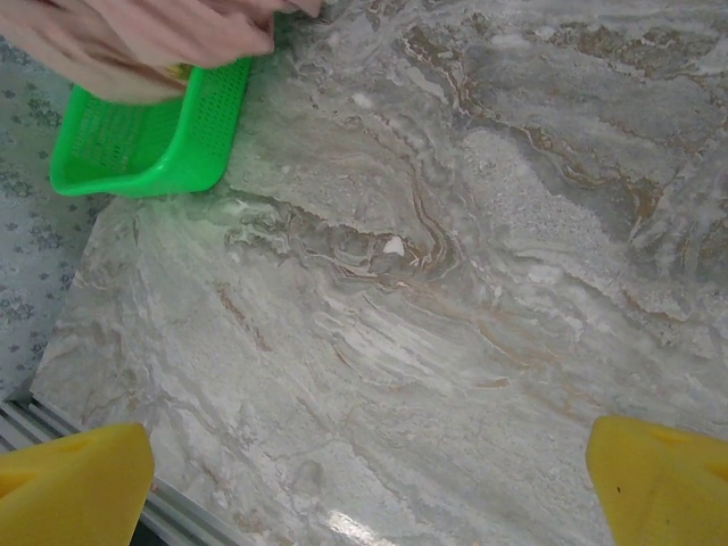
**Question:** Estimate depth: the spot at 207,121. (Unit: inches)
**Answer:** 19.8 inches

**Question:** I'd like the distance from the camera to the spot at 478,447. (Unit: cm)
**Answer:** 32.7 centimetres

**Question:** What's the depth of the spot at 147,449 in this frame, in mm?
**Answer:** 95 millimetres

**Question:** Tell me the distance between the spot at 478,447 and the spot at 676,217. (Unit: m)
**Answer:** 0.215 metres

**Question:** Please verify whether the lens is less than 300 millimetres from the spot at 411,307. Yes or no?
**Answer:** No

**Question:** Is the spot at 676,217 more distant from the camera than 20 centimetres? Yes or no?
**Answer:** Yes

